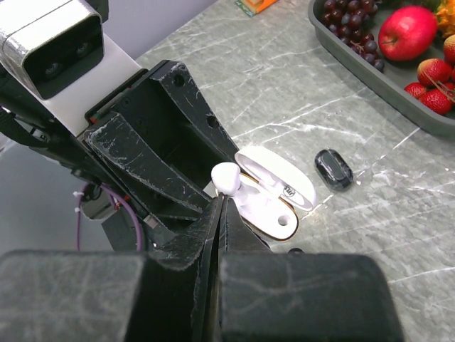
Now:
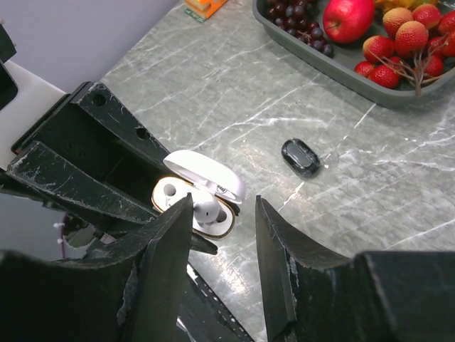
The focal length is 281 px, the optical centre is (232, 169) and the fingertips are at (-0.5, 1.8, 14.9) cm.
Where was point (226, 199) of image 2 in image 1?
[291, 203]
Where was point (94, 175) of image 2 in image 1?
[160, 156]
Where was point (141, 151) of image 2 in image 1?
[209, 139]
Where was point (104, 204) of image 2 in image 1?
[168, 187]
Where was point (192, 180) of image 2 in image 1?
[258, 178]
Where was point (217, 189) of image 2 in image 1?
[284, 191]
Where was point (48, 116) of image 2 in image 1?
[124, 88]
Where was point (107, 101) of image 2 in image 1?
[185, 83]
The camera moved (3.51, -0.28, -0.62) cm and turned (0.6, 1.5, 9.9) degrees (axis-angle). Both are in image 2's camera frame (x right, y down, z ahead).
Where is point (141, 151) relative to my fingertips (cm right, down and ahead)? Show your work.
In image 1: (209, 139)
Lens distortion: small
With the camera's turn undone = (209, 139) rotated by (-0.6, -1.5, -9.9) degrees = (197, 147)
Disparity in x = 197 - 141 = 56 px
Pixels from centre = 197 - 232 = -35 px
Depth = (focal length × move right - pixels from centre × move ahead) / disparity = (281 × 3.51 - (-35) × (-0.62)) / 56 = (986.31 - 21.7) / 56 = 964.61 / 56 = 17.2 cm
Right of the camera = (x - centre x) × depth / focal length = (141 - 232) × 17.2 / 281 = -5.6 cm
Down from the camera = (y - centre y) × depth / focal length = (151 - 169) × 17.2 / 281 = -1.1 cm
Offset = (right, down, depth) - fingertips = (-5.6, -1.1, 17.2) - (-0.5, 1.8, 14.9) = (-5.1, -2.9, 2.3) cm
Between the fingers? no
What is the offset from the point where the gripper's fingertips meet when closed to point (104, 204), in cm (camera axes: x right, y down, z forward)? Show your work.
In image 1: (168, 187)
Lens distortion: small
With the camera's turn undone = (168, 187) rotated by (-0.6, -1.5, -9.9) degrees = (165, 202)
Disparity in x = 165 - 104 = 61 px
Pixels from centre = 165 - 232 = -67 px
Depth = (focal length × move right - pixels from centre × move ahead) / disparity = (281 × 3.51 - (-67) × (-0.62)) / 61 = (986.31 - 41.54) / 61 = 944.77 / 61 = 15.5 cm
Right of the camera = (x - centre x) × depth / focal length = (104 - 232) × 15.5 / 281 = -7.1 cm
Down from the camera = (y - centre y) × depth / focal length = (204 - 169) × 15.5 / 281 = 1.9 cm
Offset = (right, down, depth) - fingertips = (-7.1, 1.9, 15.5) - (-0.5, 1.8, 14.9) = (-6.6, 0.1, 0.6) cm
Between the fingers? no
